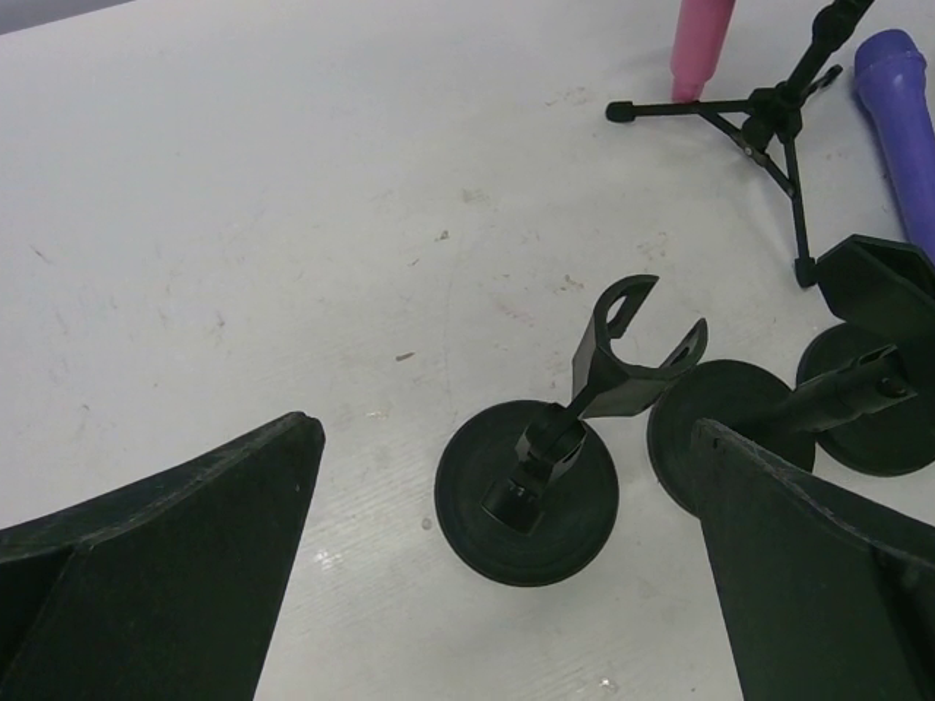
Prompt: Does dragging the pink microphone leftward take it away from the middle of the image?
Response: no

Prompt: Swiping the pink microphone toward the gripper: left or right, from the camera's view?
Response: left

